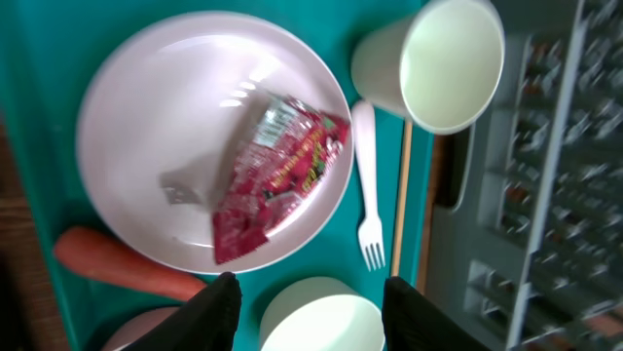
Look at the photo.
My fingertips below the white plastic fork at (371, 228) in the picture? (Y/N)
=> Y.
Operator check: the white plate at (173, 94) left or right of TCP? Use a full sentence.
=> The side of the gripper that the white plate at (173, 94) is on is the left.
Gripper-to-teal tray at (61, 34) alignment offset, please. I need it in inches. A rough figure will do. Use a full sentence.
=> The planar move that aligns the end effector with the teal tray is 6 inches to the left and 3 inches up.
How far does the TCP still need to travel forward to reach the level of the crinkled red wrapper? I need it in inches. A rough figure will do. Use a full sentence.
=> Along the tool axis, the crinkled red wrapper sits beyond the tool tip by 5 inches.
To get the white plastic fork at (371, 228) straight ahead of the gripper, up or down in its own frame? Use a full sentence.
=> In the tool frame, the vertical direction toward the white plastic fork at (371, 228) is down.
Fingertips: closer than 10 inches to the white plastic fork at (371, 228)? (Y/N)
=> Y
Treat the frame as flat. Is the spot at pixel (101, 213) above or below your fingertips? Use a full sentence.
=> The spot at pixel (101, 213) appears above the fingertips in the frame.
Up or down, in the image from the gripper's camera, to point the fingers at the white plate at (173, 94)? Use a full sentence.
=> Judging by the wrist camera, the tool tip reaches alignment with the white plate at (173, 94) by moving up.
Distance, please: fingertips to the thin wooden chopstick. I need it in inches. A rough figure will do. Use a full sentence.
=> The gap from the gripper tips to the thin wooden chopstick is around 9 inches.
